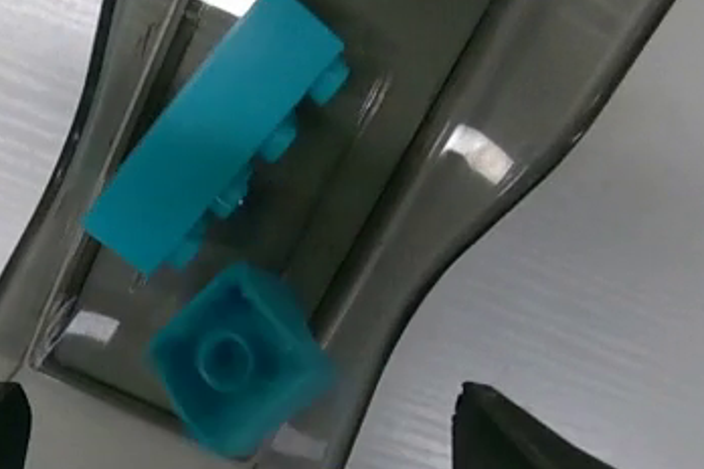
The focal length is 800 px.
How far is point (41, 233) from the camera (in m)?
0.207
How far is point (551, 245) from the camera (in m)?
0.201
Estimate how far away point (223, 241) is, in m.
0.205
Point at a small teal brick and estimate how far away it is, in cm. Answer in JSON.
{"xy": [239, 364], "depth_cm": 19.4}
